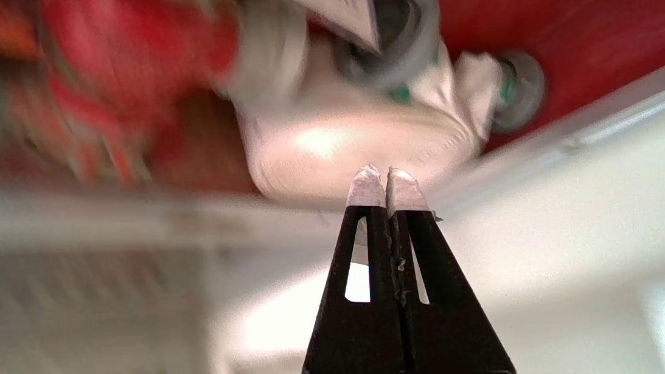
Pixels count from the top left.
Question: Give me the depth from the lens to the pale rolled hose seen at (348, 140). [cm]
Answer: About 38.3 cm from the camera.

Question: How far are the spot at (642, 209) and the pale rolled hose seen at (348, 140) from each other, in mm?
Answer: Somewhere around 294 mm.

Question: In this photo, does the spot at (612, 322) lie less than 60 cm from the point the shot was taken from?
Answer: yes

